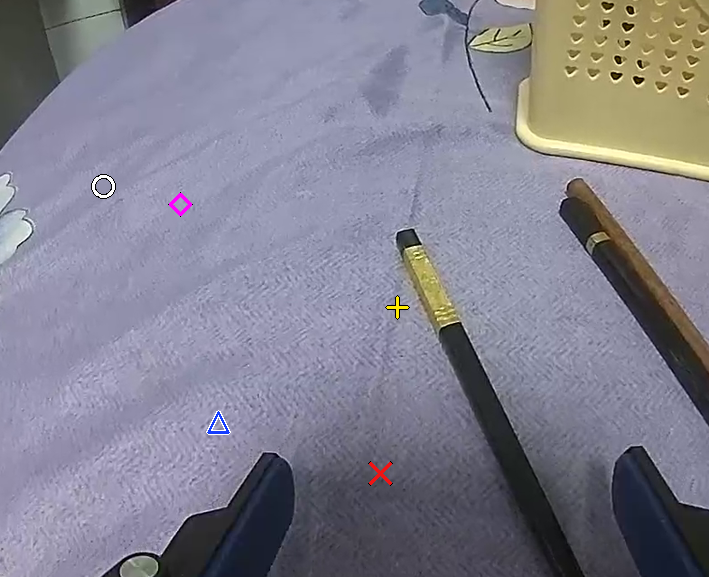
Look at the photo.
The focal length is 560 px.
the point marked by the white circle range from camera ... 0.221 m
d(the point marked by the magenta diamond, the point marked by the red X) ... 0.130 m
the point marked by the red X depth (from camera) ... 0.132 m
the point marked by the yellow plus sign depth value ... 0.165 m
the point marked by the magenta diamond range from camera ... 0.206 m
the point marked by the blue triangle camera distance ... 0.145 m
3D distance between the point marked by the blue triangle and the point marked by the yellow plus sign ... 0.062 m
